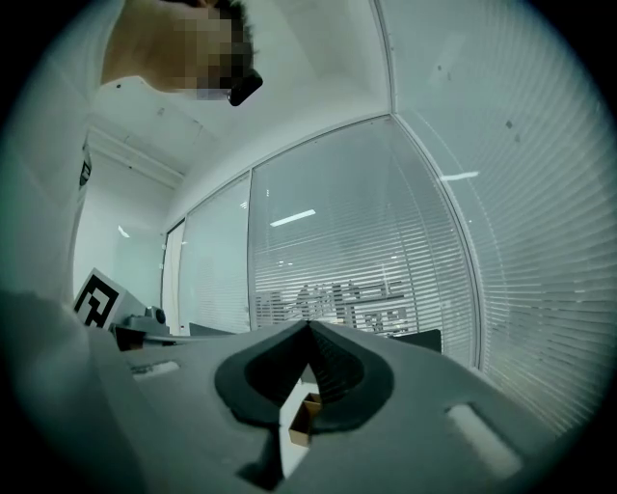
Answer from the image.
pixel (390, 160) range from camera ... 72.3cm.
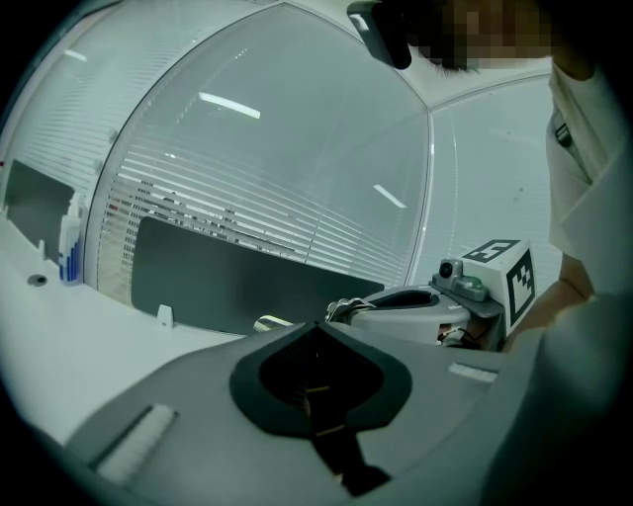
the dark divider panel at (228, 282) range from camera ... 35.4cm.
